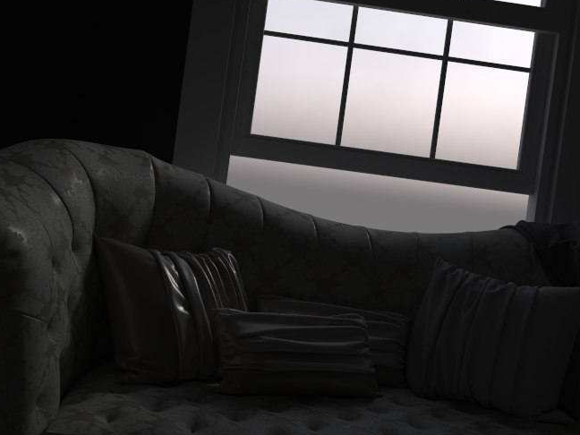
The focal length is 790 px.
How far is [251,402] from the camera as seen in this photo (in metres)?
2.26

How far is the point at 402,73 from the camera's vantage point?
11.6 ft

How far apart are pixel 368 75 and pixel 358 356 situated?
149 centimetres

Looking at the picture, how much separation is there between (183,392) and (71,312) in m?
0.39

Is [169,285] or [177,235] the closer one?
[169,285]

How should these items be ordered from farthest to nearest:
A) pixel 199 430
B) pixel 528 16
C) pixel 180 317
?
pixel 528 16 > pixel 180 317 > pixel 199 430

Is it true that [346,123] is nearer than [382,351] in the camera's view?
No

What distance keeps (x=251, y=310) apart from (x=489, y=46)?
168 centimetres

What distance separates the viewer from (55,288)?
2049 mm

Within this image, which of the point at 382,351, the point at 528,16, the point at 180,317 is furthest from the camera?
the point at 528,16

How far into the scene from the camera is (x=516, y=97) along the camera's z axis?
3.58m

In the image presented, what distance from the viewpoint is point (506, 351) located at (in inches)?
99.7

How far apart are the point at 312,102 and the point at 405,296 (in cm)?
105

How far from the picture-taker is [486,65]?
356 centimetres

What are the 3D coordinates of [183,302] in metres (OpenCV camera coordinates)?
(-0.32, 0.26, 2.42)

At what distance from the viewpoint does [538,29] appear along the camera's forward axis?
349 centimetres

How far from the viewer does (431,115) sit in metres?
3.55

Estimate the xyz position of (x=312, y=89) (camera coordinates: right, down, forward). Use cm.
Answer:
(10, -57, 350)

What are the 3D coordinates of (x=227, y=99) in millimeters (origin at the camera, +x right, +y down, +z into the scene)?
(-269, -508, 3403)

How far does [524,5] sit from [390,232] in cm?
125

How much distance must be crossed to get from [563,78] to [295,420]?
7.08 ft

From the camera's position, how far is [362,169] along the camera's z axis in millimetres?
3504

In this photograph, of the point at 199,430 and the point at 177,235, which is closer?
the point at 199,430
